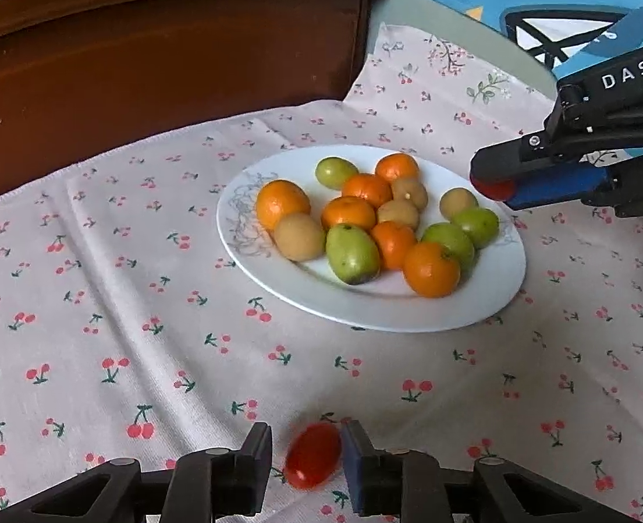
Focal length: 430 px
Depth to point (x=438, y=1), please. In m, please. 0.361m, roughly.
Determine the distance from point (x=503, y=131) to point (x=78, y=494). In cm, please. 39.4cm
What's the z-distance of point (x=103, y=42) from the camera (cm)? Looks like 28.2cm.
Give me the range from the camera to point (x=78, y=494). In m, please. Roughly 0.072m.
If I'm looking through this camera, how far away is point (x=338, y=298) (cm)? 22.1cm, roughly.
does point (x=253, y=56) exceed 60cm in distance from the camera No.
